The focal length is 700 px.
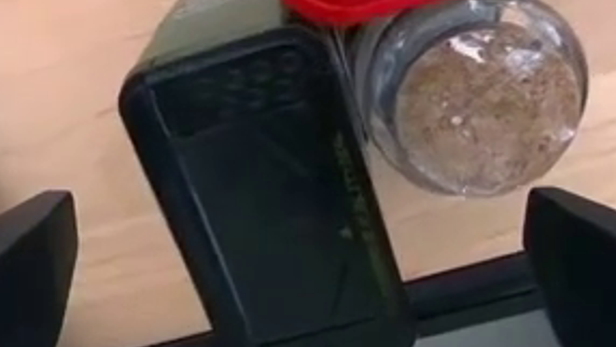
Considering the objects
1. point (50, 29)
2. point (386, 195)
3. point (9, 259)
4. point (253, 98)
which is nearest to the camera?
point (9, 259)

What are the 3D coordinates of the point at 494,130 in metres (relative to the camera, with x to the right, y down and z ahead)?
(0.032, -0.008, 0.124)

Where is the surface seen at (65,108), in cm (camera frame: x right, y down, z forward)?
(-6.6, -1.7, 18.3)

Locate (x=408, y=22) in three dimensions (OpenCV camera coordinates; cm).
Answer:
(1.7, -2.6, 12.1)

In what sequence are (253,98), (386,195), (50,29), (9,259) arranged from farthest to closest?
(386,195) → (50,29) → (253,98) → (9,259)

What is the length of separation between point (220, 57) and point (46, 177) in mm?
114

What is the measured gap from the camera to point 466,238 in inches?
7.96

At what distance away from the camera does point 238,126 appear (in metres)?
0.10

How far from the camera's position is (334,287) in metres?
0.12

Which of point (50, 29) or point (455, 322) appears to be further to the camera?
point (455, 322)

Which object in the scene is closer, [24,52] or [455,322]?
[24,52]

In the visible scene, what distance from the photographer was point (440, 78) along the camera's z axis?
0.12m

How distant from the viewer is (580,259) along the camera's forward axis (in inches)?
3.73

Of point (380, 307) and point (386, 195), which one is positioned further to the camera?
point (386, 195)

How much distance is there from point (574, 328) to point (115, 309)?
14.9cm

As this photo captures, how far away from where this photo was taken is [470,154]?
0.12m

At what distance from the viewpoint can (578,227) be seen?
0.09 meters

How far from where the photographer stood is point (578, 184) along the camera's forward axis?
7.66 inches

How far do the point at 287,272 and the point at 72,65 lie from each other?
3.80 inches

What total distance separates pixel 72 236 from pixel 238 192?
0.03 metres

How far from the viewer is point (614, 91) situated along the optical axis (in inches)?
7.21
